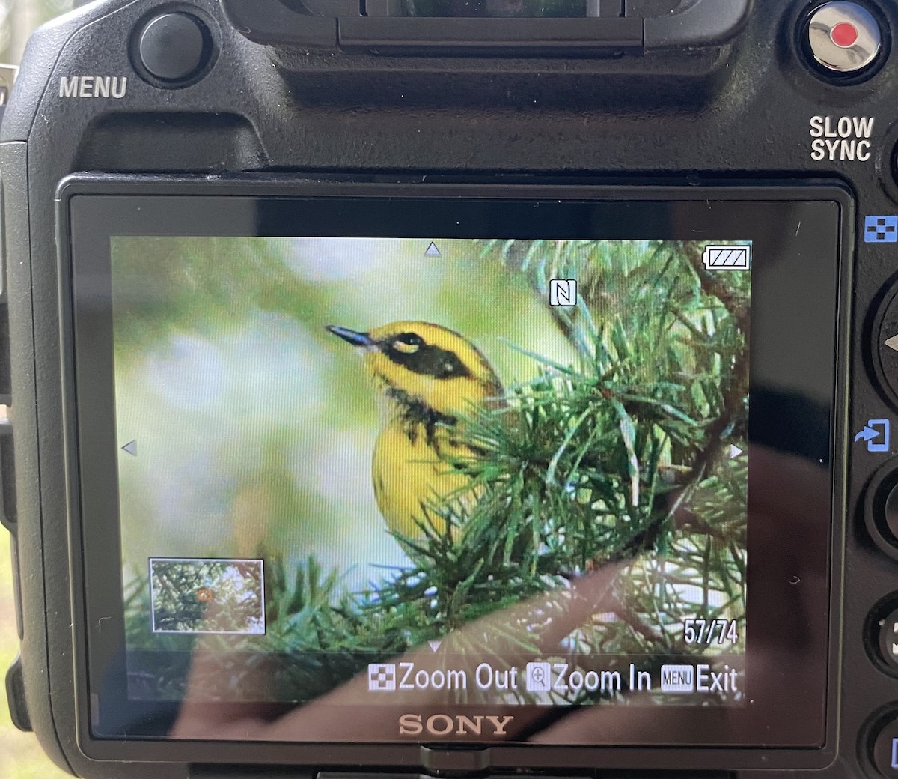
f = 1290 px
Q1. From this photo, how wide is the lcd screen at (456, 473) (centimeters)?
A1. 7.1 cm

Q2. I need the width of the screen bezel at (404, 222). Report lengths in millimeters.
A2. 74 mm

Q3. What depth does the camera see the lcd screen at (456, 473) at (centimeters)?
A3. 12.4 cm

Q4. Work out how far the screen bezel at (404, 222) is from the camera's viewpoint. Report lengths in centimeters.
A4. 12.2 cm

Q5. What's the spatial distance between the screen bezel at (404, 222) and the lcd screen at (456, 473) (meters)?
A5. 0.024 m

